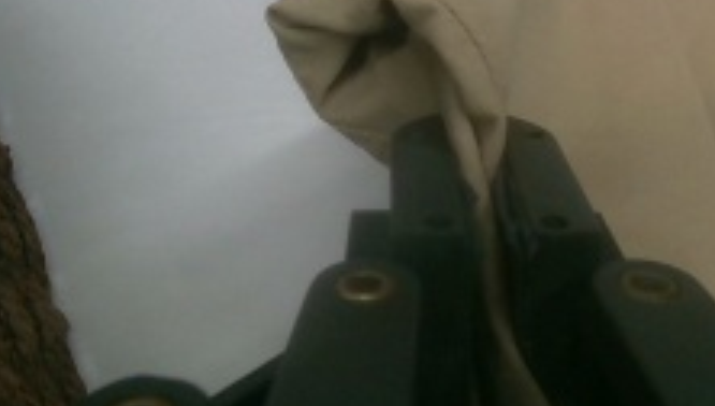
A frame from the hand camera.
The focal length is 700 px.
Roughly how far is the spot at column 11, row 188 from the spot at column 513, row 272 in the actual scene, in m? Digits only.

0.171

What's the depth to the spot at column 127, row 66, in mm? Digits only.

226

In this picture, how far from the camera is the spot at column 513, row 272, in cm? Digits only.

8.4

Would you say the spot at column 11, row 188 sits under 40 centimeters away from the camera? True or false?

True

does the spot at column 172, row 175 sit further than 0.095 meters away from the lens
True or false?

True

